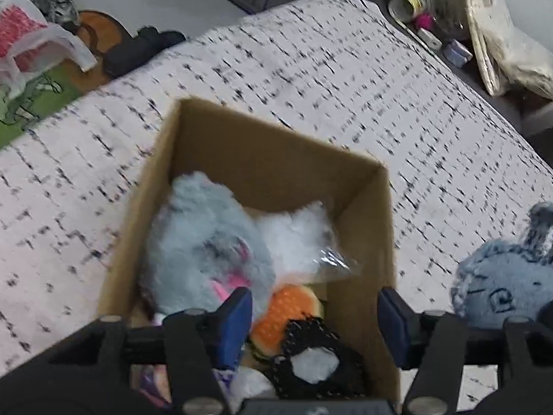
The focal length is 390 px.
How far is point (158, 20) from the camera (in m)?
1.116
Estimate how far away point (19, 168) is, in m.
0.235
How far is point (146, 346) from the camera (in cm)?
8.6
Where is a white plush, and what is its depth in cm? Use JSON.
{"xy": [295, 236], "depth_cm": 27.5}
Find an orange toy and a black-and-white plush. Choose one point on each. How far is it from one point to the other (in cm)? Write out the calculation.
Orange toy: at (283, 314), depth ≈ 25.1 cm
Black-and-white plush: at (314, 355), depth ≈ 21.8 cm
Difference across the image ≈ 2.6 cm
Depth difference = 25.1 - 21.8 = 3.3 cm
Straight-line distance = sqrt(difference across the image^2 + depth difference^2) = sqrt(2.6^2 + 3.3^2) = 4.2 cm
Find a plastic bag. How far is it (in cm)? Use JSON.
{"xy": [11, 40], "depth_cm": 67.0}
